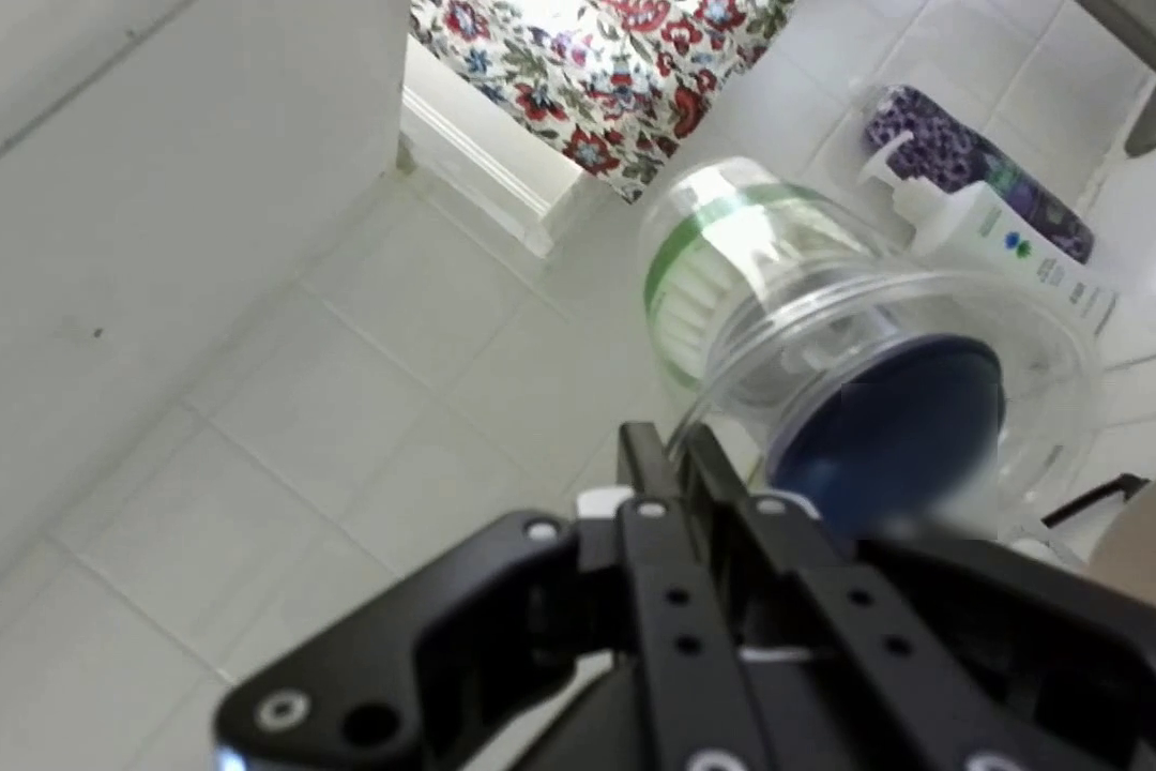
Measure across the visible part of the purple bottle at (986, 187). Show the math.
True size ≈ 22.0 cm
Opposite edges: (875, 108), (1086, 259)
Apparent size = sqrt((1086 - 875)^2 + (259 - 108)^2) = 259 px
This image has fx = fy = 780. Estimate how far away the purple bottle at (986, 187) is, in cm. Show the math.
Distance from the camera = focal length * true size / apparent size = 780 * 22.0 / 259 = 66.3 cm
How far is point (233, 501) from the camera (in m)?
0.508
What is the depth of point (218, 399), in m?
0.522
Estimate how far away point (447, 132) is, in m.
0.592
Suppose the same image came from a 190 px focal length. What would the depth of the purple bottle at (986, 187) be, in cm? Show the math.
Distance from the camera = focal length * true size / apparent size = 190 * 22.0 / 259 = 16.1 cm
